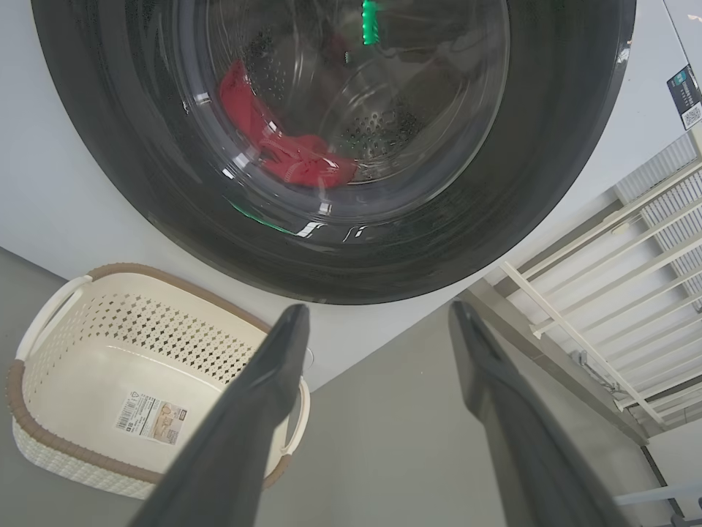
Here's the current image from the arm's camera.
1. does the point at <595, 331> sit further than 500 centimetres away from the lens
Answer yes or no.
no
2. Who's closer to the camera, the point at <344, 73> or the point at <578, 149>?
I'd say the point at <578, 149>.
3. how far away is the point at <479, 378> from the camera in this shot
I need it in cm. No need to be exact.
I'd say 8 centimetres.
